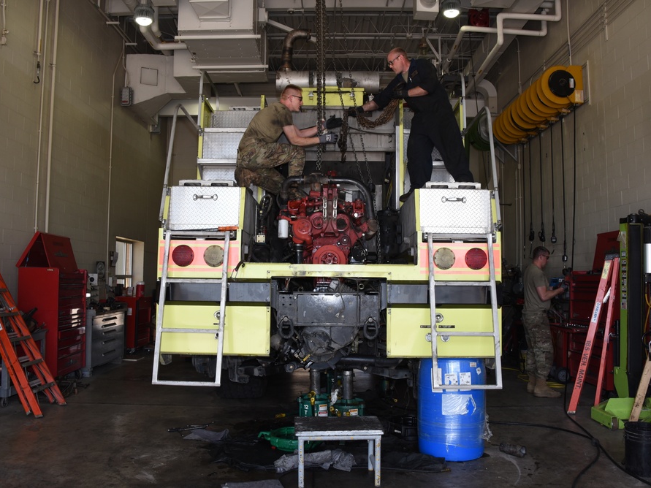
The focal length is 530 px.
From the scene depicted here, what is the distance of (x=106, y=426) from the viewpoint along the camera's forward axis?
5.11 metres

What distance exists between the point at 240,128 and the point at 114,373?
441cm

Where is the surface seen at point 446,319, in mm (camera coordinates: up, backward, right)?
(-561, -3906, 900)

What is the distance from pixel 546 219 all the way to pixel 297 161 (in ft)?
18.9

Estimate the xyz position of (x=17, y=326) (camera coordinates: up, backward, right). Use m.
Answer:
(-0.92, -5.88, -3.43)

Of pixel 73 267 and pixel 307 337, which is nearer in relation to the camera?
pixel 307 337

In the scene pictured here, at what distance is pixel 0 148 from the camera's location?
22.0 feet

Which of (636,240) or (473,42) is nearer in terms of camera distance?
(636,240)

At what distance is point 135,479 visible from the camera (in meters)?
3.73

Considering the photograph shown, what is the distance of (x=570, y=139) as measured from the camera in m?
8.41

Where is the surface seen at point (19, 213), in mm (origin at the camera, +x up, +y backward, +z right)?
(409, -7122, -4126)

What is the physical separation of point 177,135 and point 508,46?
846 cm

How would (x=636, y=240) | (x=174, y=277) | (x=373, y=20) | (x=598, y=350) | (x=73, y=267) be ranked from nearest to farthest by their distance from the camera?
1. (x=174, y=277)
2. (x=636, y=240)
3. (x=598, y=350)
4. (x=73, y=267)
5. (x=373, y=20)

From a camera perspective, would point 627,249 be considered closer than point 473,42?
Yes

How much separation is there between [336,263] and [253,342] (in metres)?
1.07

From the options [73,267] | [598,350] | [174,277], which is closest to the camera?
[174,277]

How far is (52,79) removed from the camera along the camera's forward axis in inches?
308

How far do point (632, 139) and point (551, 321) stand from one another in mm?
2831

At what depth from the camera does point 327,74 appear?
292 inches

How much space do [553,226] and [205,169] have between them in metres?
5.97

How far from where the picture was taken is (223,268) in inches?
156

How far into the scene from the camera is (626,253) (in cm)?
555

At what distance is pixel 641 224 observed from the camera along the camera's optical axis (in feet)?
17.9
